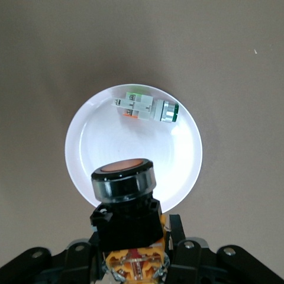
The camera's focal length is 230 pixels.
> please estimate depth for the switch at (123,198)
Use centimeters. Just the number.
11.4
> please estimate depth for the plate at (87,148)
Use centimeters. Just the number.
32.9
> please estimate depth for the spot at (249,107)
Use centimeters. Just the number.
30.4
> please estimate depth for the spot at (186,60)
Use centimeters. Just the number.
30.2
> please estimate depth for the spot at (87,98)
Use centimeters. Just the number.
32.0
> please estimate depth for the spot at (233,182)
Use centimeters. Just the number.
32.1
